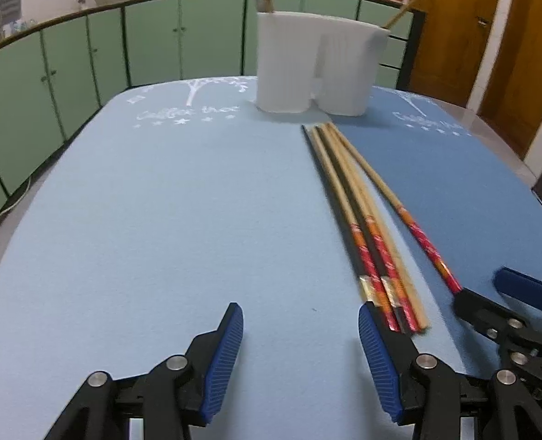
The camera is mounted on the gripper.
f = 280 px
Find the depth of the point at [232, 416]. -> ~10.3 centimeters
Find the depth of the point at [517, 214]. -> ~21.3 centimeters
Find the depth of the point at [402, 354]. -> ~7.6 centimeters
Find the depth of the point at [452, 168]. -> ~26.1 centimeters
